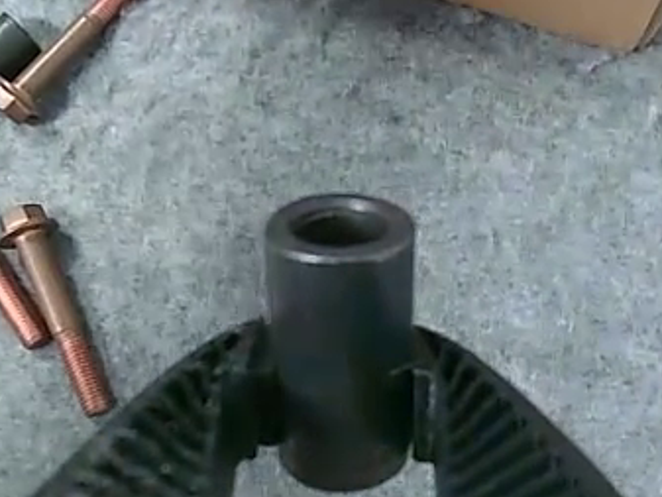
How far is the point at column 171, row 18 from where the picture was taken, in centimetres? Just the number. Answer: 33.4
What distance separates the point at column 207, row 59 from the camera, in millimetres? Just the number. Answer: 329
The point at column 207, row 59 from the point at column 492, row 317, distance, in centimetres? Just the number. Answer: 13.9
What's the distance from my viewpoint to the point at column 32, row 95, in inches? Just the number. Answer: 12.8
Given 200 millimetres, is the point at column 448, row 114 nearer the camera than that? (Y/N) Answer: N
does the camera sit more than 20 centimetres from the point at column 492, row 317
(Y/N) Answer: Y
